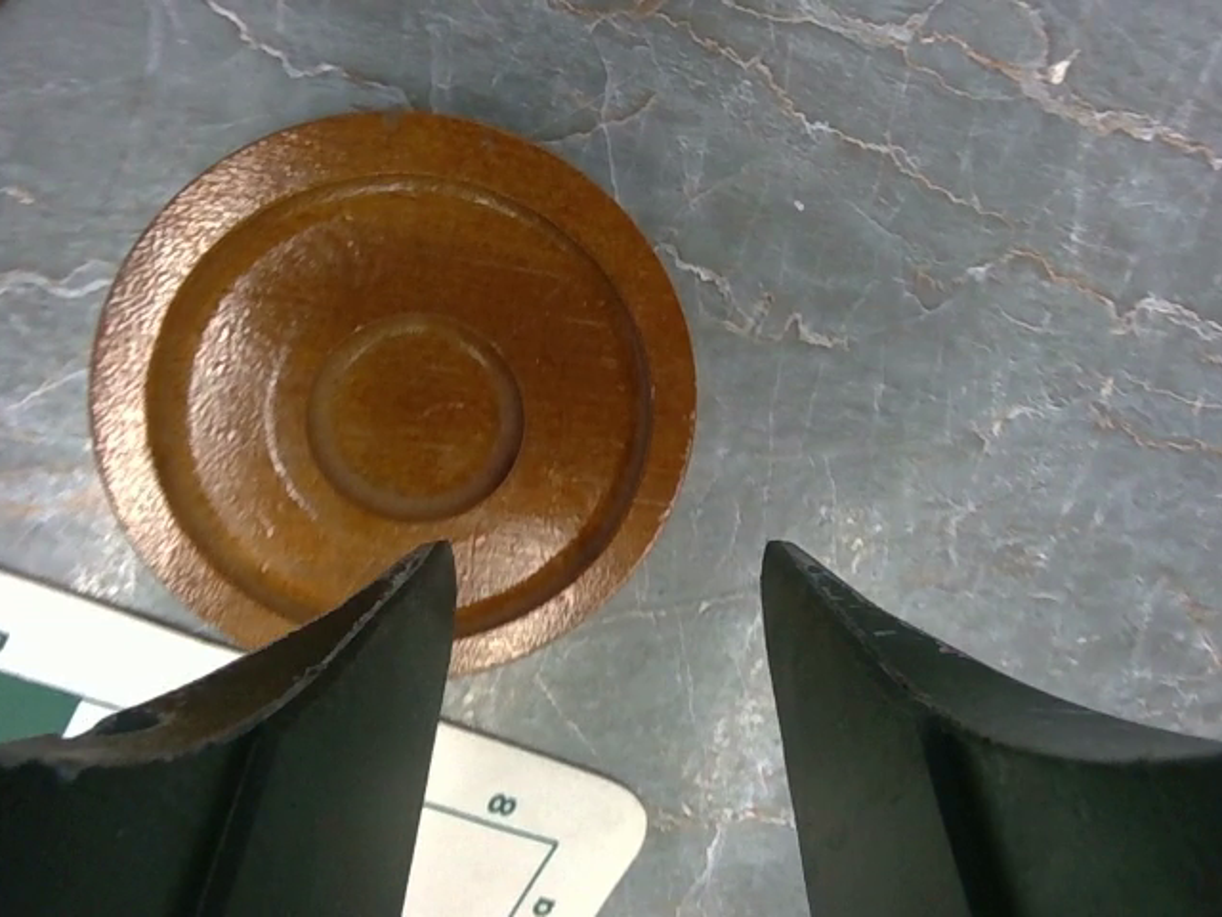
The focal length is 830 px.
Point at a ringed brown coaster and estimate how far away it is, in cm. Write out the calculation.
Pixel: (394, 362)
Edge pixels: (95, 351), (692, 423)
Size in the image = √((692 − 95)² + (423 − 351)²) = 601 px
Physical size ≈ 11.0 cm
Distance from the camera = focal length × physical size / size in the image = 830 × 11.0 / 601 = 15.2 cm
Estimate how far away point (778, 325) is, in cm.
18.0
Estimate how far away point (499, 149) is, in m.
0.145
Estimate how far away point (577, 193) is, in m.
0.150
